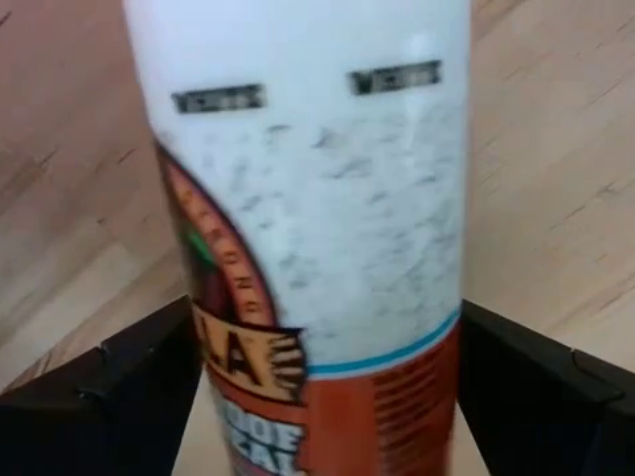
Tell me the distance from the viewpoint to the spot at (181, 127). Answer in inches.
2.3 inches

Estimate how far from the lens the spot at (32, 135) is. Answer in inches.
3.6 inches

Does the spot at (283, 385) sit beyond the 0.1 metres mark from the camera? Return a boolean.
False

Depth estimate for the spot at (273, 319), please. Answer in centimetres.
6.7 centimetres

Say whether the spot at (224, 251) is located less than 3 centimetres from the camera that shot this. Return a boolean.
False

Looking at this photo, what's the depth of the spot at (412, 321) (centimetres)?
7.1 centimetres

